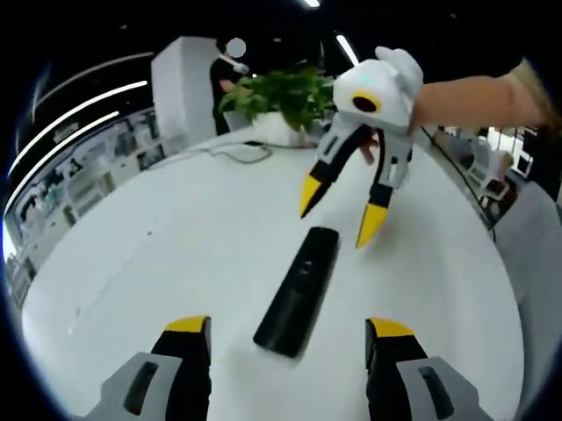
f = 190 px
> Check whether the spot at x=301, y=369 lies at a greater depth than the spot at x=254, y=314. Write 1 for yes and 0 for no.
0
> Please determine how far apart the spot at x=216, y=283 and the spot at x=303, y=367 are. Roughly is fine.
The straight-line distance between the spot at x=216, y=283 and the spot at x=303, y=367 is 5 inches.
> Relative to the camera, is the spot at x=247, y=113 farther off than the spot at x=365, y=105? Write 1 for yes and 0 for no.
1
> How much is the distance from the spot at x=365, y=105 to the spot at x=290, y=309? Roughly is fine.
Measured point to point, the spot at x=365, y=105 and the spot at x=290, y=309 are 8 inches apart.
> Report the depth value at the spot at x=290, y=309. Roughly is fine.
From where the picture was taken, the spot at x=290, y=309 is about 6 inches away.
> Measured from the camera, is the spot at x=216, y=283 farther than the spot at x=303, y=367? Write 1 for yes and 0 for no.
1
> how far is the spot at x=301, y=369 from the spot at x=247, y=113 in real life
Roughly is fine.
The Euclidean distance from the spot at x=247, y=113 to the spot at x=301, y=369 measures 26 inches.
